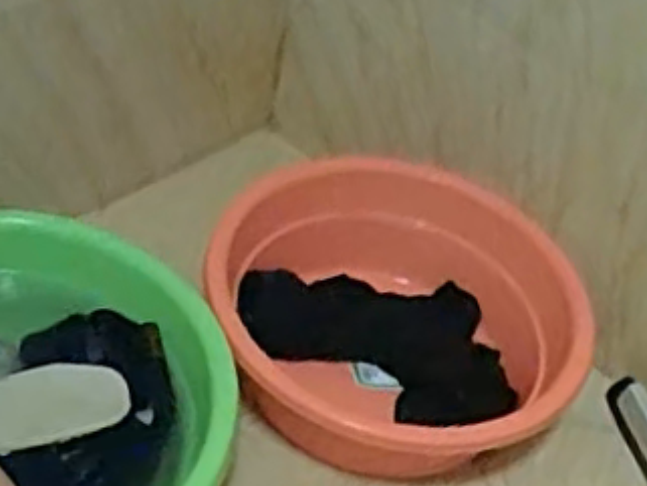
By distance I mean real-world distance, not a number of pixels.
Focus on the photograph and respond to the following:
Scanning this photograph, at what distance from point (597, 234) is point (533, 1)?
22.8cm

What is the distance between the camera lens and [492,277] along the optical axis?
1.126m

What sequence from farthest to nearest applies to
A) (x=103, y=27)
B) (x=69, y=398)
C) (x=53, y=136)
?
1. (x=53, y=136)
2. (x=103, y=27)
3. (x=69, y=398)

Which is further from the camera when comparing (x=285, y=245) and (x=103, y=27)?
(x=285, y=245)

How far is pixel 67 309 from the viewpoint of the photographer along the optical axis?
958 mm

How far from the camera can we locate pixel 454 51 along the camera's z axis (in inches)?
42.34

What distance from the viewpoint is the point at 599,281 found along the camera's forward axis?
1072mm

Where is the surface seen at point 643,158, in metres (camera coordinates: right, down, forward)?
(0.279, -0.074, 1.004)

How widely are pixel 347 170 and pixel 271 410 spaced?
0.829 ft

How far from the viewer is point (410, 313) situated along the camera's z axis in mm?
1126

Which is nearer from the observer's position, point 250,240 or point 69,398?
point 69,398

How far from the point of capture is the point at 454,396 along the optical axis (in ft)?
3.560

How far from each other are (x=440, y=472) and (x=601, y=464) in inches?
5.64

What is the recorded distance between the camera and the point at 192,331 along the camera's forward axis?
929 mm

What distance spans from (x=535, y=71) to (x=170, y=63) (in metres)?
0.340

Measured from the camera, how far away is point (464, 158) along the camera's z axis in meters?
1.123

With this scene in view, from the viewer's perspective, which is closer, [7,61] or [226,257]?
[7,61]

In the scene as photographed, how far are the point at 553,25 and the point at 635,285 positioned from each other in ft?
0.825

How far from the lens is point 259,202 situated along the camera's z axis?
108.4 centimetres

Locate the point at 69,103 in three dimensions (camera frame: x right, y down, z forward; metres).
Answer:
(-0.243, -0.133, 1.059)

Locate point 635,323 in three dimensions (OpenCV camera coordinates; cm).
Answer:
(28.8, 7.4, 106.5)

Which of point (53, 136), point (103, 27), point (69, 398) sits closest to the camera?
point (69, 398)

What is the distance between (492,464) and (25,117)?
54.0 cm
